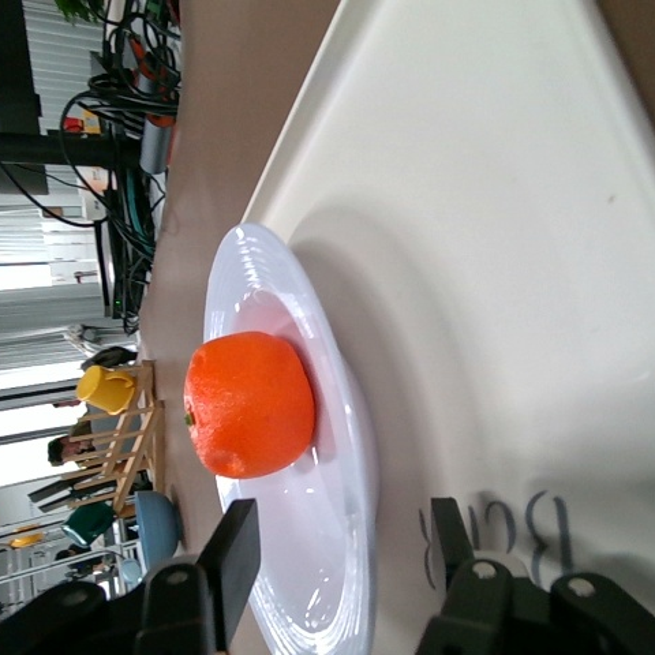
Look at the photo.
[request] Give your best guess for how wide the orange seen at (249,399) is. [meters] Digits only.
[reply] 0.061
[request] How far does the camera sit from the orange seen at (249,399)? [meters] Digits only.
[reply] 0.240
